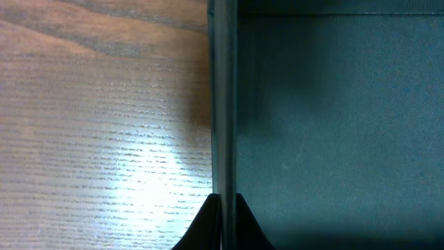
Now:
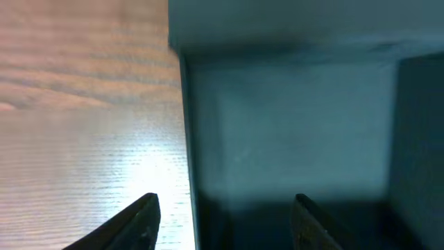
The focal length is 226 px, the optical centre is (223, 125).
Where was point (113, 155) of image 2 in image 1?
[99, 138]
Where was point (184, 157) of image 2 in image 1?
[207, 152]
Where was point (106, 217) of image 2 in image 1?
[80, 232]
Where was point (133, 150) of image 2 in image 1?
[131, 133]
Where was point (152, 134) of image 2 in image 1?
[163, 111]
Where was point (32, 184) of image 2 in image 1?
out of view
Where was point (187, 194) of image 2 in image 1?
hidden
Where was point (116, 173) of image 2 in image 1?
[100, 166]
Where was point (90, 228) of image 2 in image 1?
[55, 246]
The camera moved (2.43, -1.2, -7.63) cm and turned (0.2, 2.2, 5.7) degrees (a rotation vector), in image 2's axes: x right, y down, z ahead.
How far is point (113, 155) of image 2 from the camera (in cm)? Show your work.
Match in image 1: (99, 138)
Lens distortion: small
With the camera's turn undone = (99, 138) rotated by (-0.2, -2.2, -5.7) degrees = (89, 152)
Disparity in x = 89 - 113 = -24 px
Pixels from centre = 89 - 223 = -134 px
Depth = (focal length × move right - pixels from centre × move ahead) / disparity = (226 × 2.43 - (-134) × (-7.63)) / (-24) = (549.18 - 1022.42) / (-24) = -473.24 / (-24) = 19.7 cm
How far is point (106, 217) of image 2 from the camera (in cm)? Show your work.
Match in image 1: (80, 232)
Lens distortion: small
With the camera's turn undone = (80, 232) rotated by (-0.2, -2.2, -5.7) degrees = (79, 250)
Disparity in y = 250 - 217 = 33 px
Pixels from centre = 250 - 125 = 125 px
Depth = (focal length × move down - pixels from centre × move ahead) / disparity = (226 × (-1.2) - 125 × (-7.63)) / 33 = (-271.2 - (-953.75)) / 33 = 682.55 / 33 = 20.7 cm
